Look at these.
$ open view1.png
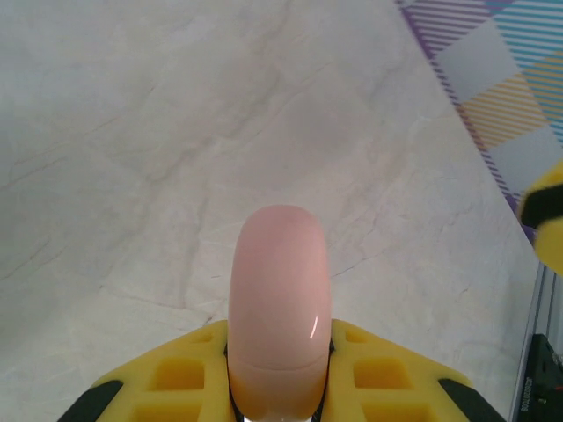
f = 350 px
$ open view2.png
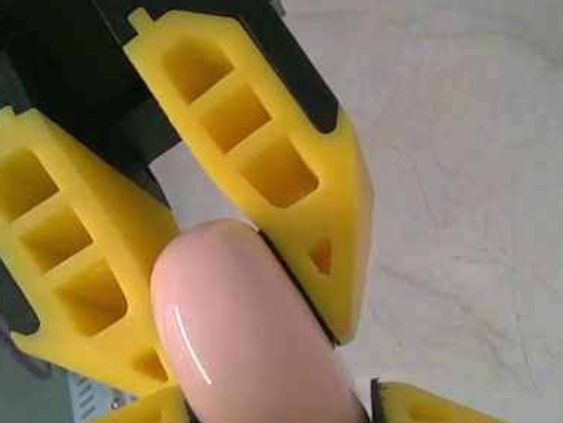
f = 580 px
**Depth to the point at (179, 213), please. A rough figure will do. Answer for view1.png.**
20 cm.

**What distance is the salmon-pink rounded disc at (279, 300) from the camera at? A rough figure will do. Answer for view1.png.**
6 cm.

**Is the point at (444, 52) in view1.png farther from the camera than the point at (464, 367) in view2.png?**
Yes.

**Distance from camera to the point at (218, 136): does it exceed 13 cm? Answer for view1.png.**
Yes.

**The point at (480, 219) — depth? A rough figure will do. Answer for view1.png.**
44 cm.

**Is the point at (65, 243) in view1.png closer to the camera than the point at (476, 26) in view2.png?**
Yes.

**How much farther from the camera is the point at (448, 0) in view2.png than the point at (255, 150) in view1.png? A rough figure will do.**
24 cm.

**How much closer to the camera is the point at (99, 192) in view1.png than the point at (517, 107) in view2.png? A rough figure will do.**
23 cm.

